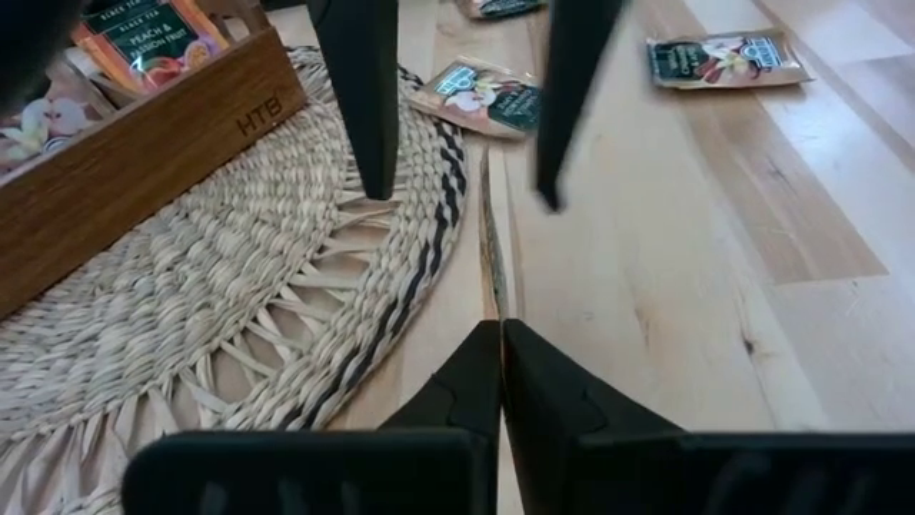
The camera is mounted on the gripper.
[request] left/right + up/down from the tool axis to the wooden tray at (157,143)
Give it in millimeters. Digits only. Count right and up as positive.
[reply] -167, 32
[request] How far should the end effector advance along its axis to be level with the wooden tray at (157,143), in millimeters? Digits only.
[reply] 147
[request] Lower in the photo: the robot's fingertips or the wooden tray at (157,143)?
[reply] the robot's fingertips
